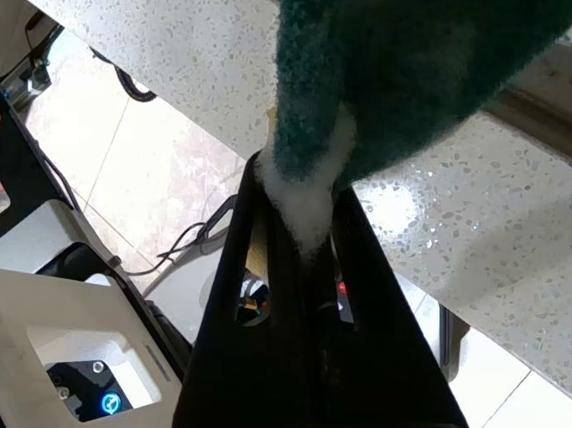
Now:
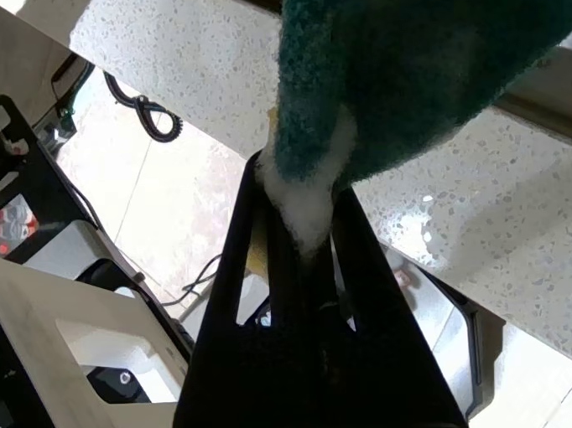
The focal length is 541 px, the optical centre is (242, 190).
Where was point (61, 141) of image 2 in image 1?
[35, 93]
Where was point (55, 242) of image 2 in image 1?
[27, 222]
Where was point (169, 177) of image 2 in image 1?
[146, 138]
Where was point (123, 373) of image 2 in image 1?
[96, 362]
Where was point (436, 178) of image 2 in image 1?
[443, 198]
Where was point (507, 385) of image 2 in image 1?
[470, 364]
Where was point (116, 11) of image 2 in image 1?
out of view
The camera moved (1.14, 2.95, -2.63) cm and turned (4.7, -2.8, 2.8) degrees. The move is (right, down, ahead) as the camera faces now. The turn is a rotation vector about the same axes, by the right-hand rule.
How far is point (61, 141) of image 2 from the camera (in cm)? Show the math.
In image 1: (35, 93)
Lens distortion: small
Corrected for the turn = (35, 93) rotated by (-4.7, 2.8, -2.8) degrees = (63, 149)
Parallax in y = 149 - 141 = 8 px, too small to triangulate
Depth by eye ≈ 187.1 cm
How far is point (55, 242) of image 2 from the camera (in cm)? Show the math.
In image 1: (27, 222)
Lens distortion: small
Corrected for the turn = (27, 222) rotated by (-4.7, 2.8, -2.8) degrees = (58, 276)
Parallax in y = 276 - 242 = 34 px
Pixels from centre = 276 - 190 = 86 px
Depth = (focal length × move down - pixels from centre × move ahead) / parallax = (541 × 2.95 - 86 × (-2.63)) / 34 = (1595.95 - (-226.18)) / 34 = 1822.13 / 34 = 53.6 cm
